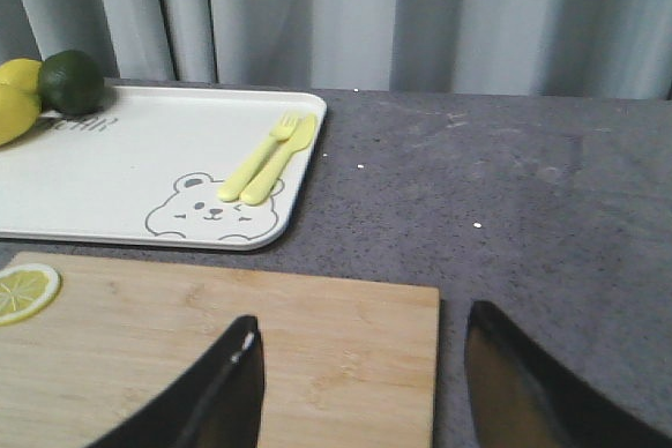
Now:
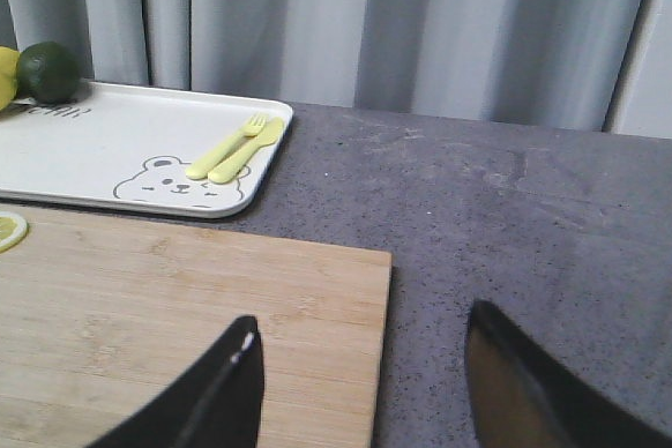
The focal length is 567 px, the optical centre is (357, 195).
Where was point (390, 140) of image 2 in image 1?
[431, 130]
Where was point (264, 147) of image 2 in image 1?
[298, 152]
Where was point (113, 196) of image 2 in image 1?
[145, 229]
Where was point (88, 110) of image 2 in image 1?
[114, 120]
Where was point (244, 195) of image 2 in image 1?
[279, 218]
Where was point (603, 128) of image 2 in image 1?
[670, 94]
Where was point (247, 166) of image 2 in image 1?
[281, 180]
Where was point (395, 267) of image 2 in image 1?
[443, 301]
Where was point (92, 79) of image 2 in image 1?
[117, 77]
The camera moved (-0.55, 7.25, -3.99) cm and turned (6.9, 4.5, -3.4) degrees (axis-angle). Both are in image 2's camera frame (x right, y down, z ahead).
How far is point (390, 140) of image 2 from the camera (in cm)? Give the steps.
Same point in image 1: (431, 130)
Lens distortion: small
Without the rotation = (431, 130) rotated by (-6.9, -4.5, 3.4) degrees = (387, 202)
Disparity in y = 202 - 140 = 62 px
Pixels from centre = 202 - 195 = 7 px
Depth = (focal length · move down - pixels from centre · move ahead) / disparity = (567 · 7.25 - 7 · (-3.99)) / 62 = (4110.75 - (-27.93)) / 62 = 4138.68 / 62 = 66.8 cm
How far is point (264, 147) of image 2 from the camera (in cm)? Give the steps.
Same point in image 1: (298, 152)
Lens distortion: small
Without the rotation = (298, 152) rotated by (-6.9, -4.5, 3.4) degrees = (253, 215)
Disparity in y = 215 - 147 = 68 px
Pixels from centre = 215 - 195 = 20 px
Depth = (focal length · move down - pixels from centre · move ahead) / disparity = (567 · 7.25 - 20 · (-3.99)) / 68 = (4110.75 - (-79.8)) / 68 = 4190.55 / 68 = 61.6 cm
